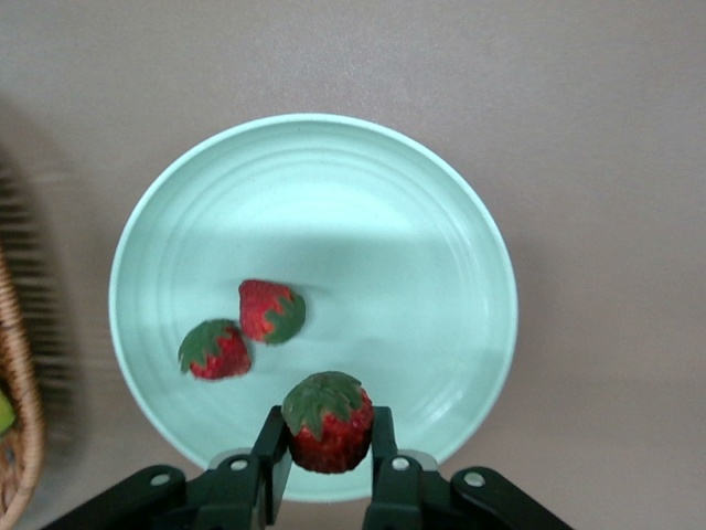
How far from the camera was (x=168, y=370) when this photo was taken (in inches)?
8.94

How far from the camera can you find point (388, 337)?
233 millimetres

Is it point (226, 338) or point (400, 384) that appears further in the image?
point (400, 384)

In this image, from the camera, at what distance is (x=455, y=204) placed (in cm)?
20.4

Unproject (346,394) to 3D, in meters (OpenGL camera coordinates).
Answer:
(-0.003, -0.043, -0.146)

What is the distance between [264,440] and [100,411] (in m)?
0.167

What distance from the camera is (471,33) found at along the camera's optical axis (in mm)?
202

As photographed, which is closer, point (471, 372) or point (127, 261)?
point (127, 261)

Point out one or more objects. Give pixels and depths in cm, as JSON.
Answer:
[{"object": "held strawberry", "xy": [328, 422], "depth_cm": 13.9}]

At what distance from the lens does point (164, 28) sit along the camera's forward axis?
20.2 cm

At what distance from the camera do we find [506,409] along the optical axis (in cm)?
24.6

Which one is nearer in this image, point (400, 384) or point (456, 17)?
point (456, 17)

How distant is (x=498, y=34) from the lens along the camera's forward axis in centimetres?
20.2

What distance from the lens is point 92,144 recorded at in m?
0.214

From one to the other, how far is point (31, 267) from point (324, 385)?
7.31 inches

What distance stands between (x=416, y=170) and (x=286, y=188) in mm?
65

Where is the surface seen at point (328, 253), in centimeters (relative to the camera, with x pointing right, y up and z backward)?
(-1.5, 0.9, -22.3)

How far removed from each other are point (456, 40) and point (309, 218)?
111 mm
